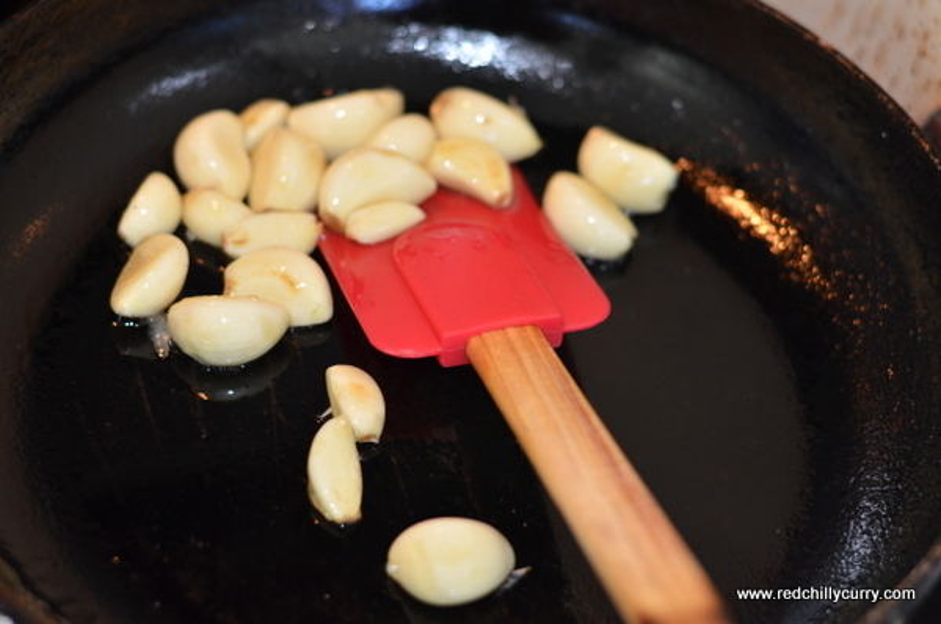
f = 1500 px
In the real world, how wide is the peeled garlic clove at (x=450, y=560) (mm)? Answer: Approximately 18 mm
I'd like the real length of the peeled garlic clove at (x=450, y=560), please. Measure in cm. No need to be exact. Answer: Approximately 3 cm
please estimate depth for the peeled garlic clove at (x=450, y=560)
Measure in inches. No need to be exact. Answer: Approximately 12 in
